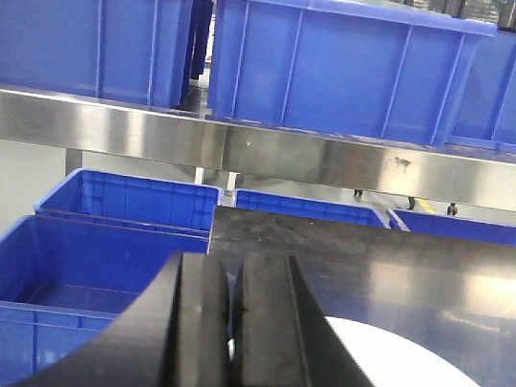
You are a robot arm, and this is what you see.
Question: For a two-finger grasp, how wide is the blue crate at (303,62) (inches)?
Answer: 6.0

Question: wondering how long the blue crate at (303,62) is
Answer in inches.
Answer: 11.9

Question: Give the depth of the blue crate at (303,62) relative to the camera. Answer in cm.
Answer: 58.7

